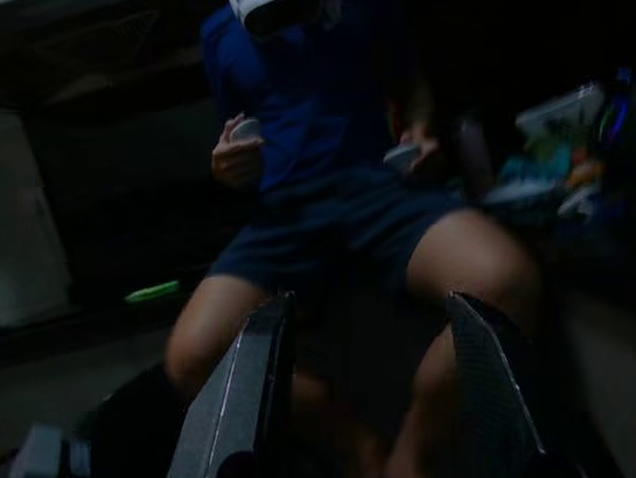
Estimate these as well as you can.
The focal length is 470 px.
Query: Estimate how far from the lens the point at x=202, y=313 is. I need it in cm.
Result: 74.4
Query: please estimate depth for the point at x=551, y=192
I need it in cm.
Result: 99.9
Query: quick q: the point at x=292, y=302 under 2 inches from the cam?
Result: No
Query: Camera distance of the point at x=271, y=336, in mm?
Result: 89
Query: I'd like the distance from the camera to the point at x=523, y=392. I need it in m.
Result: 0.075
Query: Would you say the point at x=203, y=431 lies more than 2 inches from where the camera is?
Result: Yes
